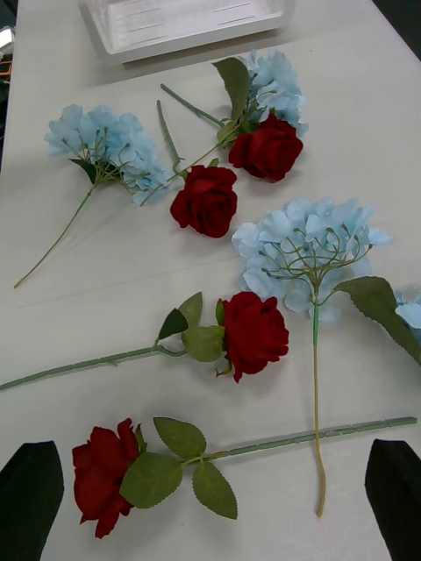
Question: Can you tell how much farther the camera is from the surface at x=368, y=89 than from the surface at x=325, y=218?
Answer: 18.1 centimetres

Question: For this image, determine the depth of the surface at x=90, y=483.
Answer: 29.7 centimetres

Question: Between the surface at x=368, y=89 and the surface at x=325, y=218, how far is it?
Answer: 33.2 centimetres

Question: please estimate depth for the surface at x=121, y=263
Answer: 46.6 centimetres

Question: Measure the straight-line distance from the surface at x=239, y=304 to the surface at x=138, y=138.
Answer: 26.6 centimetres

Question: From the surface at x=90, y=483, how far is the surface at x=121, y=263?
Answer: 26.3 centimetres

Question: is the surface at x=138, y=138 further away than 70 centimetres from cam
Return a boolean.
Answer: False

